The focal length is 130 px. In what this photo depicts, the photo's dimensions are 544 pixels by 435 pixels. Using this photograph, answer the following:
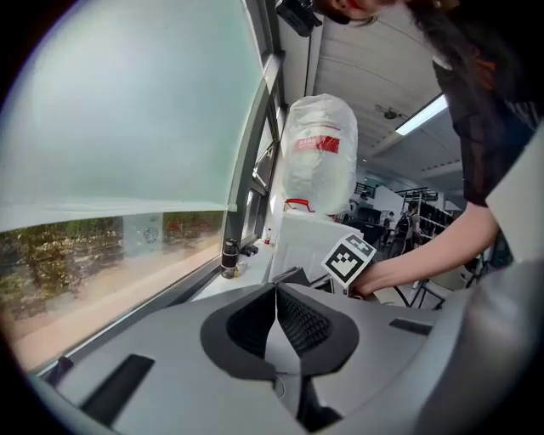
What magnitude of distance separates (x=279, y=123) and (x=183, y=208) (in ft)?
6.505

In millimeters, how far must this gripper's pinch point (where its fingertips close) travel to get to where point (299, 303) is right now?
36

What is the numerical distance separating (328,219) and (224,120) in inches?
29.75

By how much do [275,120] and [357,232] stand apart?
5.064ft

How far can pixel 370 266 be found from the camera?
0.675 ft

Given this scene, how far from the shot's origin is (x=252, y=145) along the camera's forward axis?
2.849ft

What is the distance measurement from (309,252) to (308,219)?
101mm

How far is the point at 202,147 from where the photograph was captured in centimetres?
51.3

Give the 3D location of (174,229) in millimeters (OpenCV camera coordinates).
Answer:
(-502, 57, 556)

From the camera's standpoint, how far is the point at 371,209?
1.316m

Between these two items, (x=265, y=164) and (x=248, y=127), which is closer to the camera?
(x=248, y=127)

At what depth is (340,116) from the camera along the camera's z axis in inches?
14.08

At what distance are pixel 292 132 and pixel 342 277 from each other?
1.672ft

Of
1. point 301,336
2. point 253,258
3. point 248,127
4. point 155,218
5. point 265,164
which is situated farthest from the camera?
point 265,164

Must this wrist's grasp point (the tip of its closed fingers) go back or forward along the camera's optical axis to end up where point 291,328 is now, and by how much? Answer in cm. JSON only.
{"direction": "back", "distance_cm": 3.1}

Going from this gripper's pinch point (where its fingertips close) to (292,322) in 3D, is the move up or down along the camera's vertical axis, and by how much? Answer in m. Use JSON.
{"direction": "down", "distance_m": 0.023}

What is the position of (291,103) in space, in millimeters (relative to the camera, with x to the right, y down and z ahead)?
(282, -1899, 1685)

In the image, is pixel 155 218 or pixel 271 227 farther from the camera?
pixel 271 227

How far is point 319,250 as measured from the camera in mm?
373

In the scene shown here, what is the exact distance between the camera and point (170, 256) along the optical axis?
21.42 inches

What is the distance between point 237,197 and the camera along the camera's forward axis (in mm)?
899

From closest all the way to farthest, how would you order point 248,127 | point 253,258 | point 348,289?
point 348,289, point 248,127, point 253,258

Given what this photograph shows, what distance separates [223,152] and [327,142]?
1.957 ft

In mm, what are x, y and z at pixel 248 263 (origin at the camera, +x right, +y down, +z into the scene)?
(-204, 367, 995)

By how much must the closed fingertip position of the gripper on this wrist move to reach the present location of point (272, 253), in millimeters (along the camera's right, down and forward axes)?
(-24, 321, 1231)

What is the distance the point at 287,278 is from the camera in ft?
0.977
